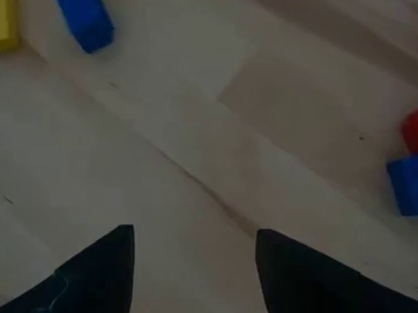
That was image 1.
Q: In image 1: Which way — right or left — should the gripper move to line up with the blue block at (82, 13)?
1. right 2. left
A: 2
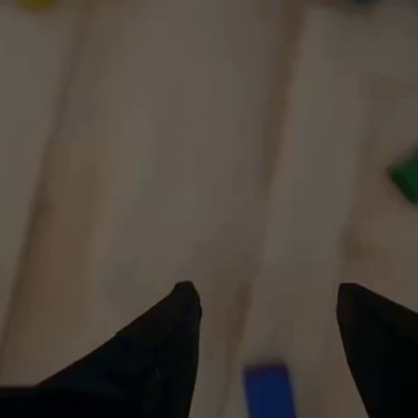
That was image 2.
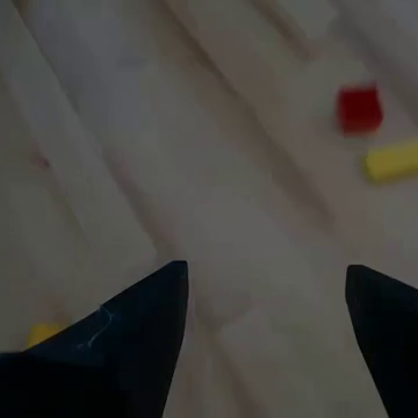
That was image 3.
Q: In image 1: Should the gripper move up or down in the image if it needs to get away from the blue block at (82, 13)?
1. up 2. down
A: 2
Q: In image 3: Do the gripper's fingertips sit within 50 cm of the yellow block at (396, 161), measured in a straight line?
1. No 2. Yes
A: 2
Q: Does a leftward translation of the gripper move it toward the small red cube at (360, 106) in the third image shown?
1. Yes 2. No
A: 2
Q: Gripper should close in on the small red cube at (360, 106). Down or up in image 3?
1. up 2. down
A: 1
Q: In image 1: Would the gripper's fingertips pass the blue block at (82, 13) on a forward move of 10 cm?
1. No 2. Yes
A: 1
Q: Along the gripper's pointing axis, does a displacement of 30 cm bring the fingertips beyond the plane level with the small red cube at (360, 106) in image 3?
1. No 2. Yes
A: 2
